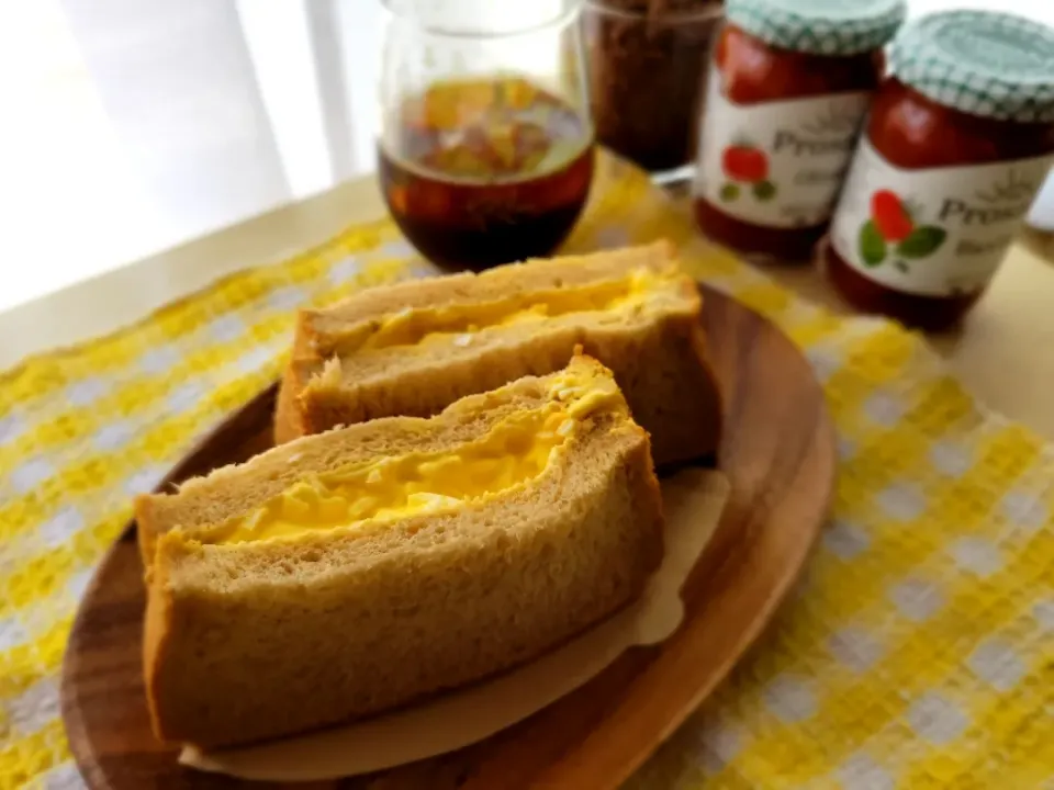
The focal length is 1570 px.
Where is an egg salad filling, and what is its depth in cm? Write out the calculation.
Location: (432, 471)
Opposite edges: (208, 540), (623, 405)
Apparent size = sqrt((623 - 208)**2 + (540 - 405)**2) = 436 px
Real size ~ 10.5 cm
Distance = focal length * real size / apparent size = 1570 * 10.5 / 436 = 37.8 cm
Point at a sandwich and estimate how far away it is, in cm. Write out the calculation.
Location: (394, 559)
Opposite edges: (144, 655), (649, 462)
Apparent size = sqrt((649 - 144)**2 + (655 - 462)**2) = 541 px
Real size ~ 12.7 cm
Distance = focal length * real size / apparent size = 1570 * 12.7 / 541 = 36.9 cm
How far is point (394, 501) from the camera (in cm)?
37.5
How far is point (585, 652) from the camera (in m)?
0.38
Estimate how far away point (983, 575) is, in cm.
40.8
